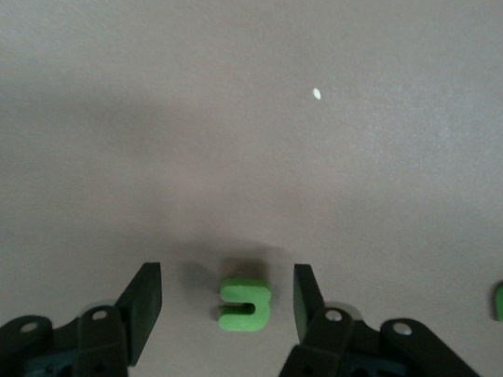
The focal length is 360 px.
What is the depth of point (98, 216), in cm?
16.5
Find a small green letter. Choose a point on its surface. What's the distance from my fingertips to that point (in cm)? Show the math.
Where the fingertips would meet: pixel (226, 293), depth ≈ 16.4 cm
Small green letter: pixel (249, 316), depth ≈ 16.6 cm
Forward = object depth - fingertip depth = 16.6 - 16.4 = 0.2 cm
Right of the fingertips ≈ 1.0 cm
Down from the fingertips ≈ 1.1 cm
Straight-line distance = √(forward² + right² + down²) = √(0.2² + 1.0² + 1.1²) = 1.5 cm
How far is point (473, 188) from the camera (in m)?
0.175
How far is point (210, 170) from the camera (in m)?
0.166
